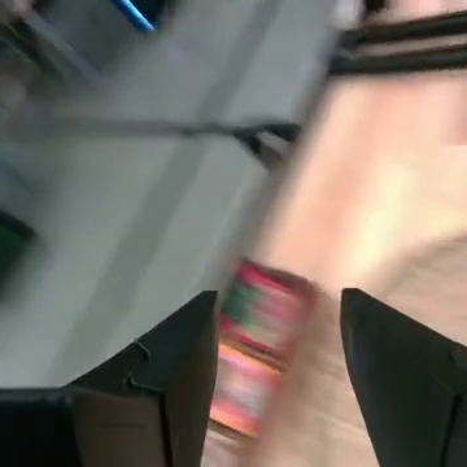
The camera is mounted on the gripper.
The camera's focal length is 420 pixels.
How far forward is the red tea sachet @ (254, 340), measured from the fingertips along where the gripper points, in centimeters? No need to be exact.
26
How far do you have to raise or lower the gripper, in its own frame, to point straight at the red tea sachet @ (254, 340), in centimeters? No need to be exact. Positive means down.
18
